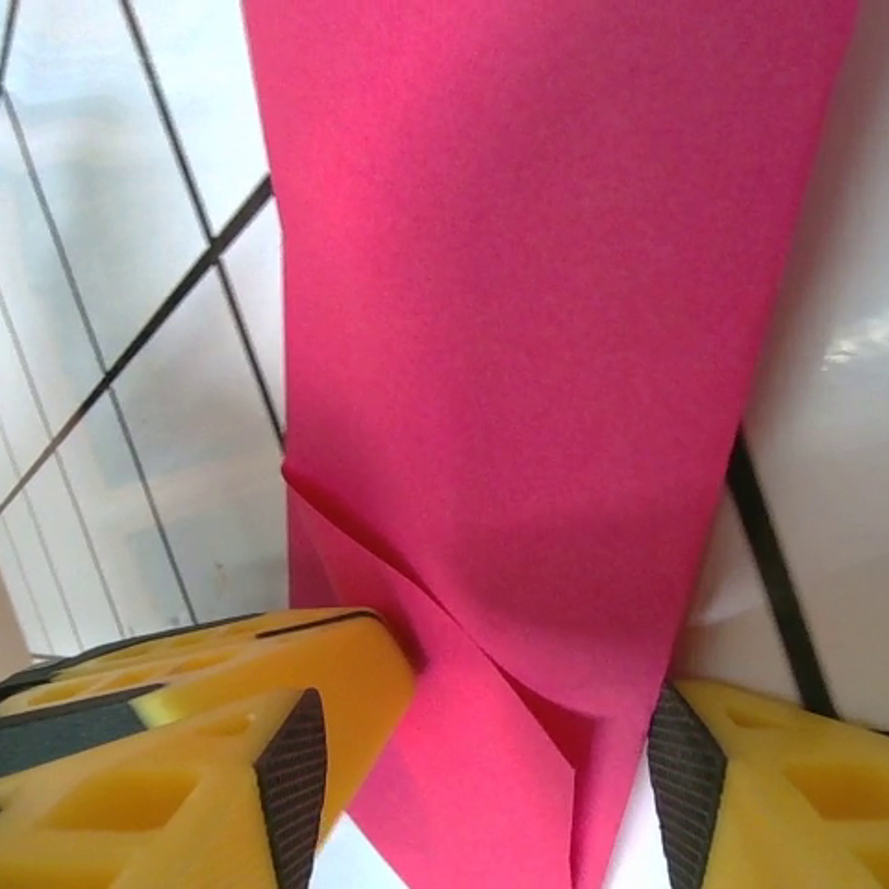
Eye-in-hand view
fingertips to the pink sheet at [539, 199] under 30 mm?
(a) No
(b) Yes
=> (a)
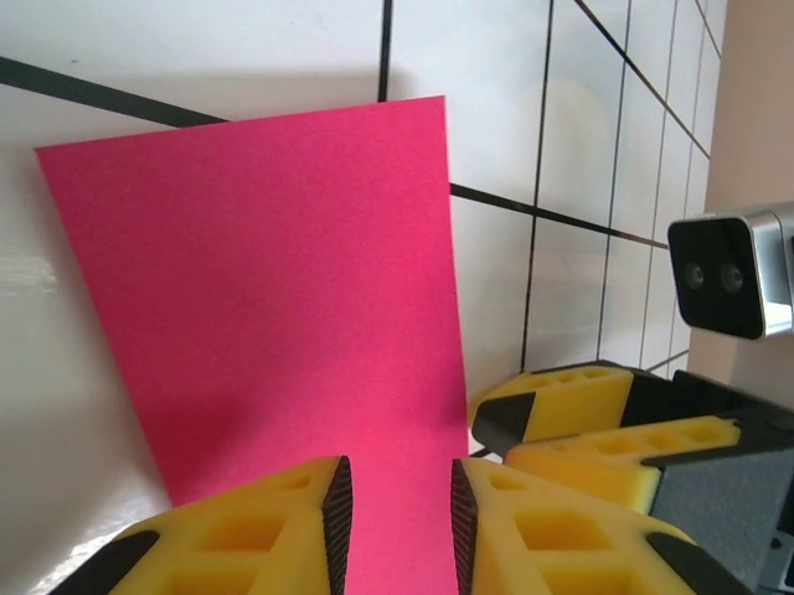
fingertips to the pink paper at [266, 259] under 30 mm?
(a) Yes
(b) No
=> (b)
